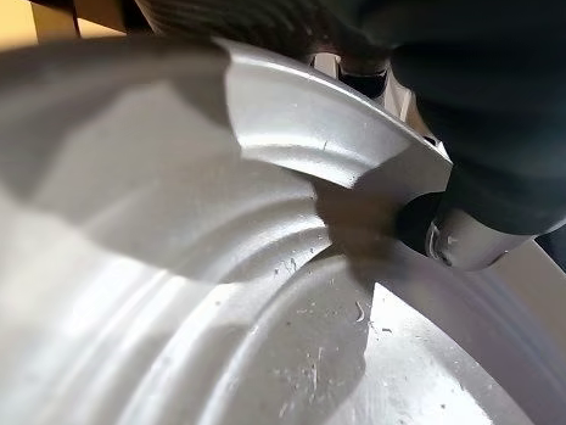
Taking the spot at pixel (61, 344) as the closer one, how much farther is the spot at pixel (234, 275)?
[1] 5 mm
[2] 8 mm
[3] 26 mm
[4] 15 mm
3
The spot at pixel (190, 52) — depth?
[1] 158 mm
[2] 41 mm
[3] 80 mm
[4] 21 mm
3
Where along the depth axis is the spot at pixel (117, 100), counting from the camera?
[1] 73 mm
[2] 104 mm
1
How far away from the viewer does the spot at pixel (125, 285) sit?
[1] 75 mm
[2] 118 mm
1
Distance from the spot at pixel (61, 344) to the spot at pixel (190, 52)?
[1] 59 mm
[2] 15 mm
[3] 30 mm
1
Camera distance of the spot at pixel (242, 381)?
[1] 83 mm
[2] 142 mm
1
